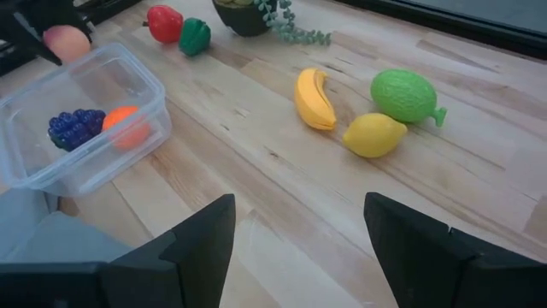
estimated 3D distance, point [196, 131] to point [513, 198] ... 33.2 cm
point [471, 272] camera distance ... 5.5 cm
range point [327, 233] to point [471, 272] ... 19.8 cm
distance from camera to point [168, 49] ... 46.8 cm
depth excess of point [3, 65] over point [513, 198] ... 25.6 cm
